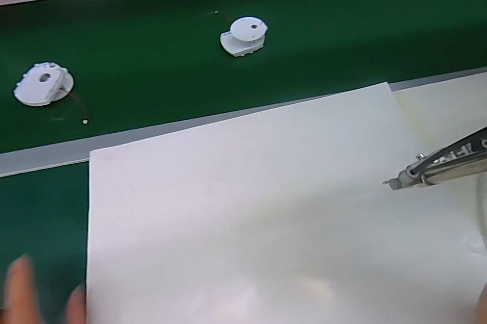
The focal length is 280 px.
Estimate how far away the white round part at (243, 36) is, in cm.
54.3
